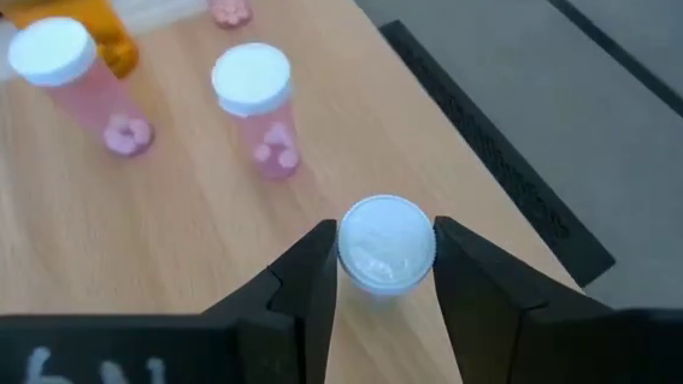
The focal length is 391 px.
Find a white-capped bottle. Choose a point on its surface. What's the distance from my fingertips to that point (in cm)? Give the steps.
Where the fingertips would meet: at (384, 235), depth ≈ 10.9 cm
White-capped bottle: at (385, 240), depth ≈ 10.2 cm
Ahead = object depth - fingertip depth = 10.2 - 10.9 = -0.7 cm
Right of the fingertips ≈ 0.0 cm
Down from the fingertips ≈ 0.0 cm
Total distance = √(ahead² + right² + down²) = √((-0.7)² + 0.0² + 0.0²) = 0.7 cm
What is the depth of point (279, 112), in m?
0.14
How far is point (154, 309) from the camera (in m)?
0.15
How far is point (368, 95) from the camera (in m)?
0.20
